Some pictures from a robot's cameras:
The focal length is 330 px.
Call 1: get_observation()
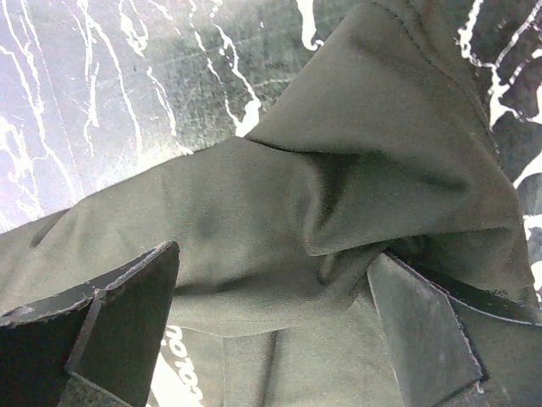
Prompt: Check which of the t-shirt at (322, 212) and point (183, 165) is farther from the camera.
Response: Point (183, 165)

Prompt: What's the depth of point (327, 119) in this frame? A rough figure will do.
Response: Roughly 13cm

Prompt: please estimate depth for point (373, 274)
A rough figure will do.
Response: Roughly 14cm

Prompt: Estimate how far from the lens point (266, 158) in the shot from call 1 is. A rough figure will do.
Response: Roughly 15cm

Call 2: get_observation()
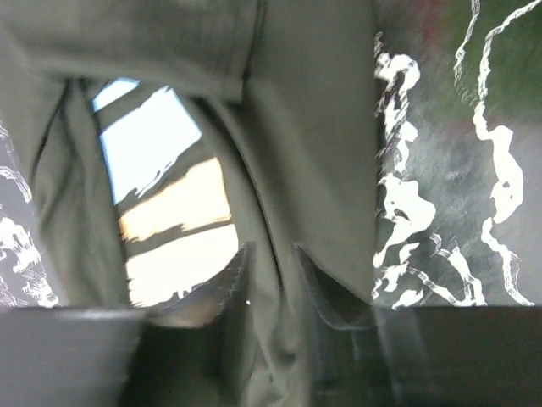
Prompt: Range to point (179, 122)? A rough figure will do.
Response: Roughly 21cm

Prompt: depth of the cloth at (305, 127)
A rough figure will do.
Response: Roughly 19cm

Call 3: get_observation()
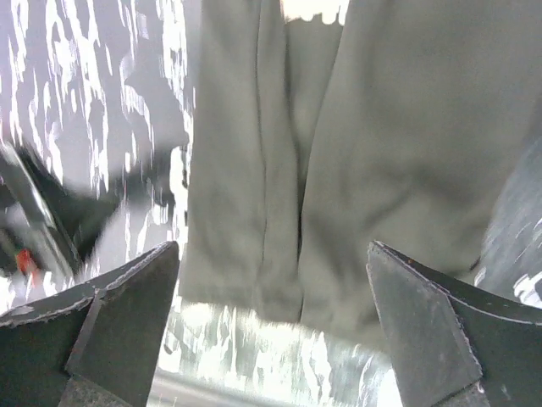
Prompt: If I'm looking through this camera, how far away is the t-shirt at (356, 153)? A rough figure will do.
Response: Roughly 23cm

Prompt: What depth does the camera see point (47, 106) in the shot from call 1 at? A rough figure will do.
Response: Roughly 20cm

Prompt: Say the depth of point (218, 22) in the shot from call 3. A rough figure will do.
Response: Roughly 26cm

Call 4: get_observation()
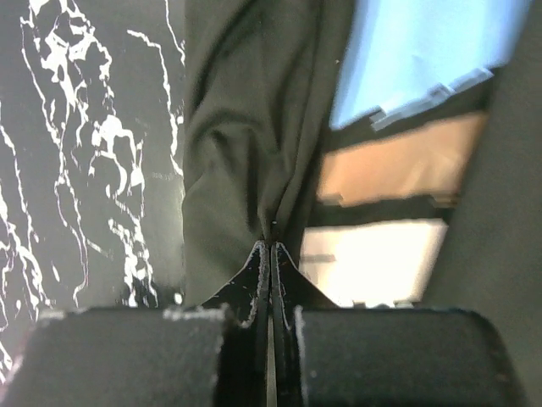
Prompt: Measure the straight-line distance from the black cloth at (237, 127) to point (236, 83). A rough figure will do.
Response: Roughly 2cm

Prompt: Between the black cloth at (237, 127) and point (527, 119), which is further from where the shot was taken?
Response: The black cloth at (237, 127)

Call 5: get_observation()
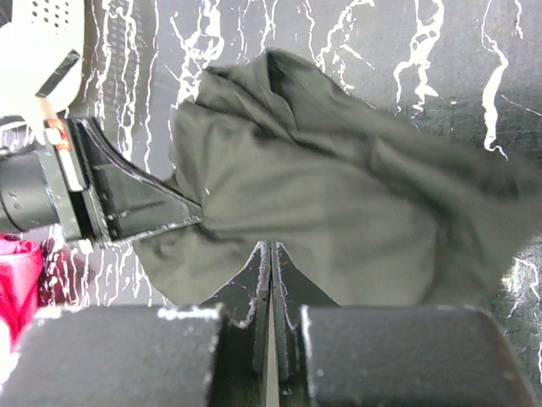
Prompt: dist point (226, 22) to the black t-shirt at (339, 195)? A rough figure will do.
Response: Roughly 20cm

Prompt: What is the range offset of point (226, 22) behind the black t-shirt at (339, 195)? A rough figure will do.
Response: Roughly 8cm

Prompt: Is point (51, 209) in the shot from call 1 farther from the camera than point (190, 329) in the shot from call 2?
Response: Yes

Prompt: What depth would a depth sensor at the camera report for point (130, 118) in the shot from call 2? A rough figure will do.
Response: Roughly 22cm

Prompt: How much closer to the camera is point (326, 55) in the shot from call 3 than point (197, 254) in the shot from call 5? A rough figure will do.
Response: 5cm

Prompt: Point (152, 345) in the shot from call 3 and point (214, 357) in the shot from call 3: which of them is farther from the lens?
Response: Point (214, 357) in the shot from call 3

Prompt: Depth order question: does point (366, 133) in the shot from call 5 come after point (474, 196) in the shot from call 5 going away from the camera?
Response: Yes

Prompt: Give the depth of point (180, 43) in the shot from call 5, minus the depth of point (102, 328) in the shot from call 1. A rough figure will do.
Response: 25cm

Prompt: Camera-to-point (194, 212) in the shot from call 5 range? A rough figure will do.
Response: Roughly 28cm

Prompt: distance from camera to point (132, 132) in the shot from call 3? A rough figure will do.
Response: Roughly 30cm

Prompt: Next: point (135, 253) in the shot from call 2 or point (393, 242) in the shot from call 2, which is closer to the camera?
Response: Point (393, 242) in the shot from call 2

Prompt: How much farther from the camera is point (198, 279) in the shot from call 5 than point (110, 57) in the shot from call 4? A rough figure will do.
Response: 11cm

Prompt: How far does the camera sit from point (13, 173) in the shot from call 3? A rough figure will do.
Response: Roughly 19cm

